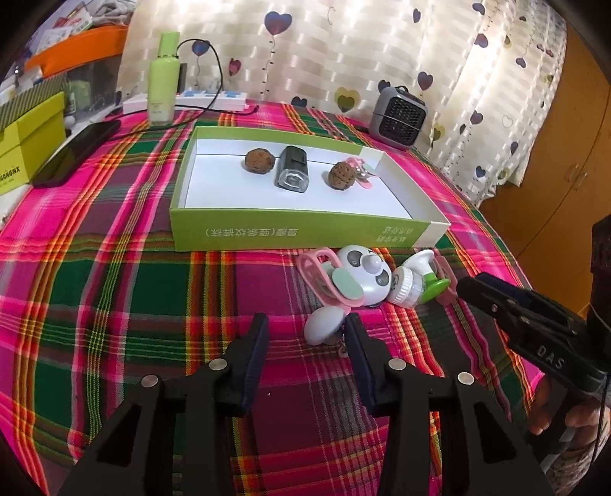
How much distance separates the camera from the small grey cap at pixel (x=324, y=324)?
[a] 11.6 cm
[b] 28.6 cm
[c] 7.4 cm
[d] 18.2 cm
[a]
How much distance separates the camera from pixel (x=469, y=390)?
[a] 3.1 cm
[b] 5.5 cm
[b]
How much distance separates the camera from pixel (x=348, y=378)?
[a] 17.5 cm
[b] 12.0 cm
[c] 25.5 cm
[b]
